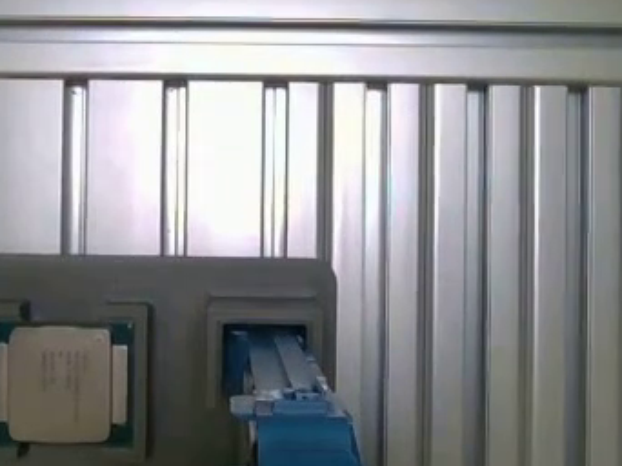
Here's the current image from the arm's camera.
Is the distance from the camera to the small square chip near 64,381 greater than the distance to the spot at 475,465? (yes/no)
No.
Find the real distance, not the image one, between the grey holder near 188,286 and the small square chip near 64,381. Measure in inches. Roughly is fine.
2 in.
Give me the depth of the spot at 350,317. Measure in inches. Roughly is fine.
11 in.
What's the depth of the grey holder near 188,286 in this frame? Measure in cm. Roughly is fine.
27 cm.
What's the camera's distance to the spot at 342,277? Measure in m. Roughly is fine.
0.28 m.
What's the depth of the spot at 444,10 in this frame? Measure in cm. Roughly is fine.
29 cm.
